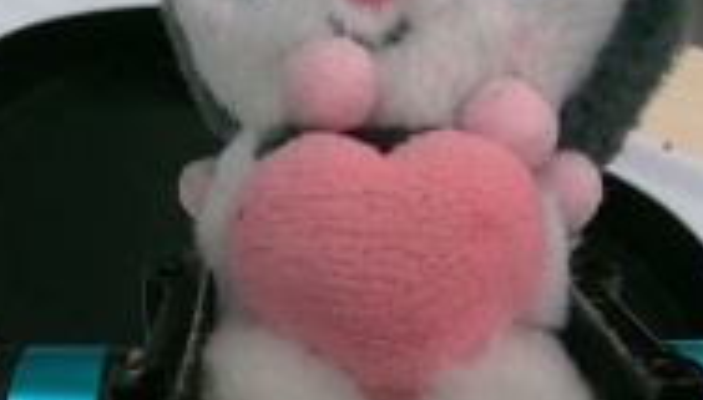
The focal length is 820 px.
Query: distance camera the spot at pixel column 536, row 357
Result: 0.080 m.
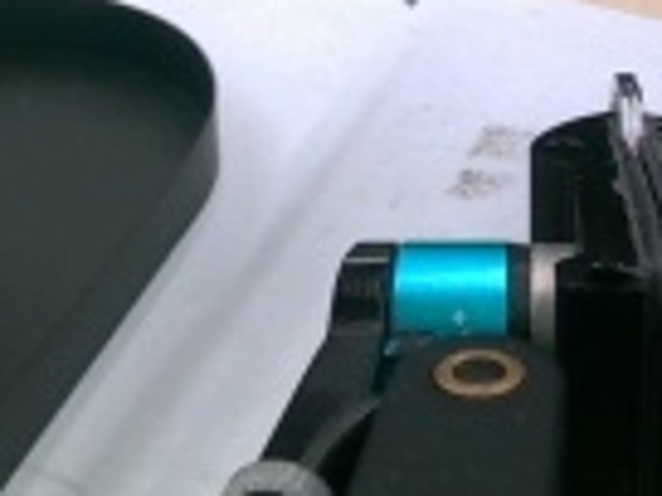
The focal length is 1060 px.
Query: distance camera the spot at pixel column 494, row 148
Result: 0.422 m.
